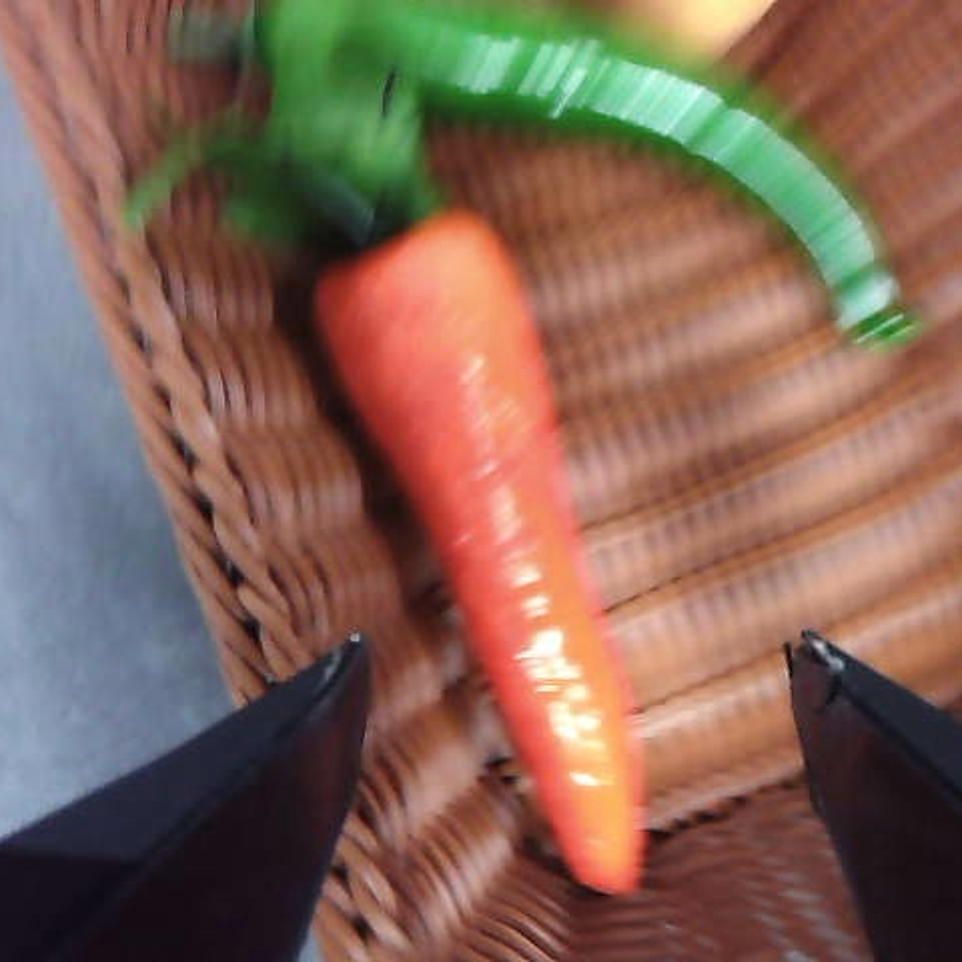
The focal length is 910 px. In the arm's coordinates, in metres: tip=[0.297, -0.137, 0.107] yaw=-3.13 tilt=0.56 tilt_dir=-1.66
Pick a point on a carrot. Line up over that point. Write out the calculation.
Carrot: pixel (492, 544)
Where the gripper would land: (571, 689)
Error right in the image ~ -0.016 m
Error up in the image ~ 0.029 m
Image right, in the arm's axes = (cos(yaw), sin(yaw)) = (cos(-3.13), sin(-3.13)) = (-1.000, -0.012)
Image up, in the arm's axes = (-sin(yaw), cos(yaw)) = (0.012, -1.000)
Move = error right * image right + error up * image up = -0.016 * (-1.000, -0.012) + 0.029 * (0.012, -1.000) = (0.016, -0.029) m
Goal = tip + move = (0.297, -0.137) + (0.016, -0.029) = (0.313, -0.166) m
Distance to move = sqrt(0.016**2 + (-0.029)**2) = 0.033 m
Lined up before the move (within 0.02 m)? 0.033 >= 0.02, so no
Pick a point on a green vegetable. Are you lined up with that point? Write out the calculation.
Green vegetable: pixel (730, 141)
Where the gripper would land: (571, 689)
Error right in the image ~ 0.038 m
Error up in the image ~ 0.128 m
Image right, in the arm's axes = (cos(yaw), sin(yaw)) = (cos(-3.13), sin(-3.13)) = (-1.000, -0.012)
Image up, in the arm's axes = (-sin(yaw), cos(yaw)) = (0.012, -1.000)
Move = error right * image right + error up * image up = 0.038 * (-1.000, -0.012) + 0.128 * (0.012, -1.000) = (-0.036, -0.128) m
Goal = tip + move = (0.297, -0.137) + (-0.036, -0.128) = (0.261, -0.265) m
Distance to move = sqrt((-0.036)**2 + (-0.128)**2) = 0.133 m
Lined up (within 0.02 m)? 0.133 >= 0.02, so no
